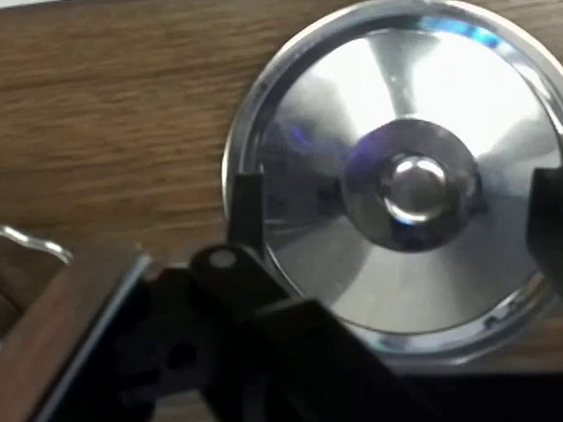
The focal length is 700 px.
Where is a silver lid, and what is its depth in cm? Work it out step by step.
Position in the image: (410, 109)
Edge pixels: (273, 57), (526, 248)
Size in pixels = sqrt((526 - 273)^2 + (248 - 57)^2) = 317 px
Physical size ≈ 8.5 cm
Distance = focal length * physical size / size in pixels = 700 * 8.5 / 317 = 18.8 cm
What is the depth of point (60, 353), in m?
0.098
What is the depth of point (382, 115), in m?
0.188
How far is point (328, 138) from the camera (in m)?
0.189
